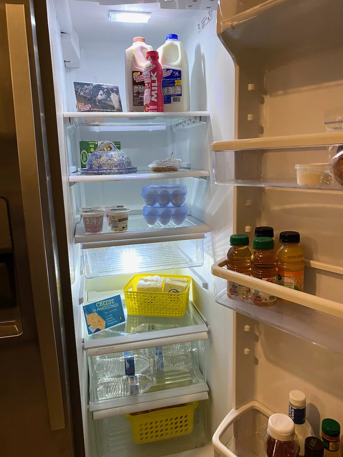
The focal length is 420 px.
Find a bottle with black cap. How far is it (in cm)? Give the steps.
Pixel: (290, 261)
Edge pixels: (288, 231), (292, 288)
Apparent span = √((292 − 288)² + (288 − 231)²) = 57 px
Real span ≈ 12.9 cm
Distance = focal length × real span / apparent span = 420 × 12.9 / 57 = 95.1 cm
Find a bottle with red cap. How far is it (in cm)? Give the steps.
Pixel: (135, 73)
Edge pixels: (133, 110), (138, 36)
Apparent span = √((138 − 133)² + (110 − 36)²) = 74 px
Real span ≈ 24.8 cm
Distance = focal length × real span / apparent span = 420 × 24.8 / 74 = 140.8 cm
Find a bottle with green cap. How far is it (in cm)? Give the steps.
Pixel: (264, 269)
Edge pixels: (264, 236), (264, 305)
Apparent span = 305 − 236 = 69 px
Real span ≈ 15.9 cm
Distance = focal length × real span / apparent span = 420 × 15.9 / 69 = 96.8 cm
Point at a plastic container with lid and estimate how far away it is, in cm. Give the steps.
Pixel: (175, 74)
Edge pixels: (171, 33), (177, 110)
Apparent span = √((177 − 171)² + (110 − 33)²) = 77 px
Real span ≈ 25.8 cm
Distance = focal length × real span / apparent span = 420 × 25.8 / 77 = 140.7 cm
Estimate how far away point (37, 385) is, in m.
1.053
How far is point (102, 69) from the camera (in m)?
1.636
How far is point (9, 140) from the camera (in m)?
0.946
